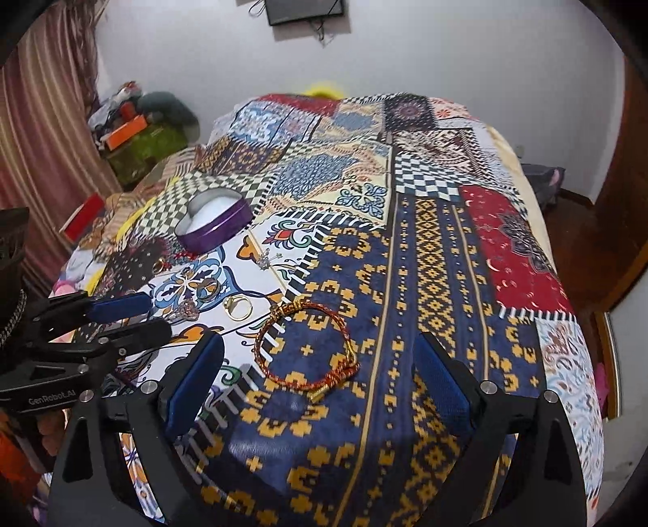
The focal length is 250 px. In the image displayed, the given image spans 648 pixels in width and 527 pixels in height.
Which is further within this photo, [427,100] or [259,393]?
[427,100]

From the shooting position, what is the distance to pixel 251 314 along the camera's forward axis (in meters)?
0.166

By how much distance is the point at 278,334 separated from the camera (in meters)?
0.150

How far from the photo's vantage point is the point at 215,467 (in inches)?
3.01

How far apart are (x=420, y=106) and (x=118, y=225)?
107.2cm

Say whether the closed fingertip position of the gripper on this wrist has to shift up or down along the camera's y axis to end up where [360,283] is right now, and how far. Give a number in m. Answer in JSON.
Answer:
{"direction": "up", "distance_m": 0.026}

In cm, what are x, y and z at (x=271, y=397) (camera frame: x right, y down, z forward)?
(-2.3, 6.6, 11.5)

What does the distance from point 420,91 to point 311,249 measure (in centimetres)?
136.0

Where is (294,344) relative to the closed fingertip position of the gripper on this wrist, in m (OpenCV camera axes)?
(-0.013, 0.008, 0.013)

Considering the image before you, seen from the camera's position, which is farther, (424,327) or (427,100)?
(427,100)

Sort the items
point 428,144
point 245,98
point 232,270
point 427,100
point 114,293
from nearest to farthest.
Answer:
1. point 232,270
2. point 114,293
3. point 428,144
4. point 427,100
5. point 245,98

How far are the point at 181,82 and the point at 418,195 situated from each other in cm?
178.9

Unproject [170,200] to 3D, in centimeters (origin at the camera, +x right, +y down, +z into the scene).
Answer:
(-25.8, -12.2, 38.1)

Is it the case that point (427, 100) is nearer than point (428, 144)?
No

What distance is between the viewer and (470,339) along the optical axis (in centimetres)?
13.6

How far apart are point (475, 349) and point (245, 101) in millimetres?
853

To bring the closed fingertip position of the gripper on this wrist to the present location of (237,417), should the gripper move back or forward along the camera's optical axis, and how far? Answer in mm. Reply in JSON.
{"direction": "back", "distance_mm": 29}

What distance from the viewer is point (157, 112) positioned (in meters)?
1.135

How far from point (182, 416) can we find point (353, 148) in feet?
1.339

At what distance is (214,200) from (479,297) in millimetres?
334

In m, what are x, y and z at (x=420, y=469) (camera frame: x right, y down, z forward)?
(0.048, 0.092, 0.079)

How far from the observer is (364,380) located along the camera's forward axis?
4.95 inches

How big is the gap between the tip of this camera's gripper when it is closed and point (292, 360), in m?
0.021

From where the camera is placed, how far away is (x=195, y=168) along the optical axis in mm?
468

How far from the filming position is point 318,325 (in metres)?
0.151

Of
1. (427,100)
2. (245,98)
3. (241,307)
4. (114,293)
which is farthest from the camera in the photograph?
(245,98)

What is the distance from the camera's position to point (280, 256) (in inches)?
8.17
